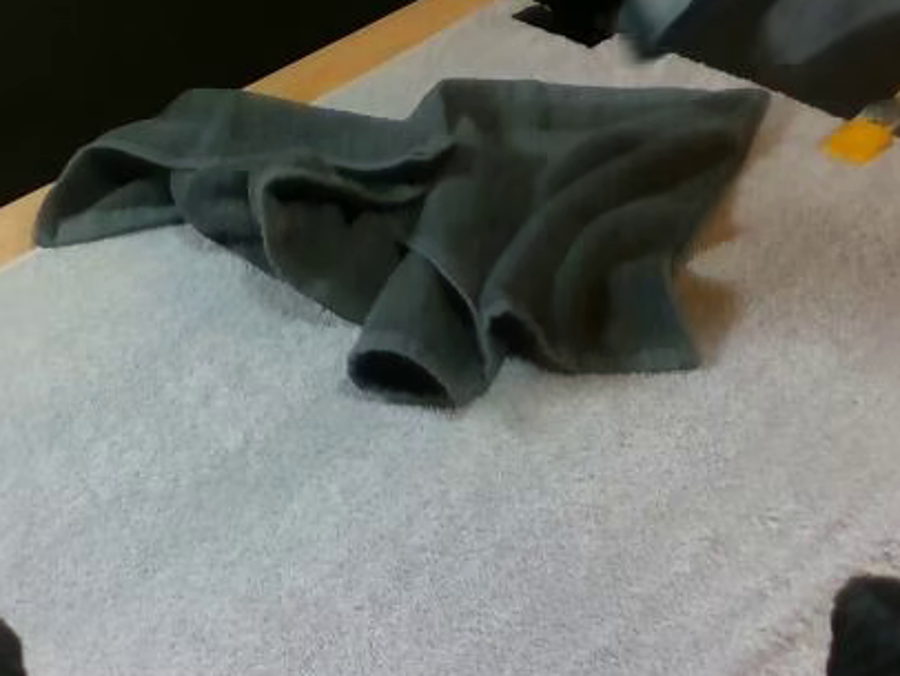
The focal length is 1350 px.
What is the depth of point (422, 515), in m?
0.523
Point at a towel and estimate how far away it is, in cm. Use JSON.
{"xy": [468, 227], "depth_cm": 59.6}
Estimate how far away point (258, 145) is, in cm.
67.4
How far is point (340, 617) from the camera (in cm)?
48.8
